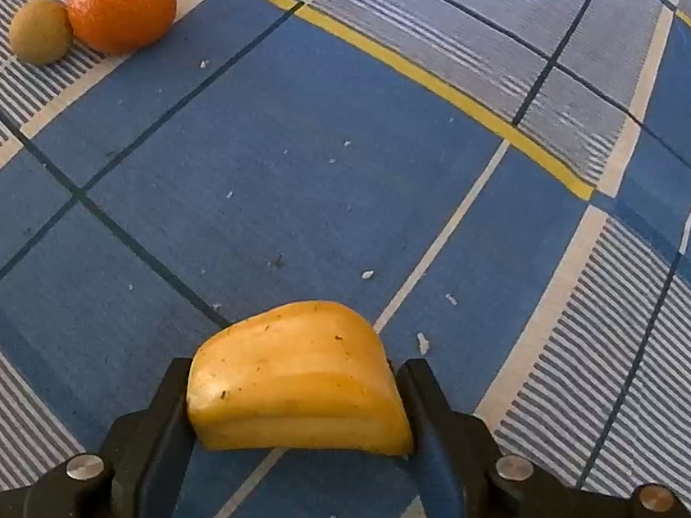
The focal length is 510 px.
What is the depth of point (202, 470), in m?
0.12
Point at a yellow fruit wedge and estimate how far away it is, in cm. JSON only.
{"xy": [297, 374], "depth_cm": 9.4}
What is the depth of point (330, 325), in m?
0.10
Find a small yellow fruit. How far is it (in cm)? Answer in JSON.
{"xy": [42, 31], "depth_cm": 15.6}
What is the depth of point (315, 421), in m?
0.09
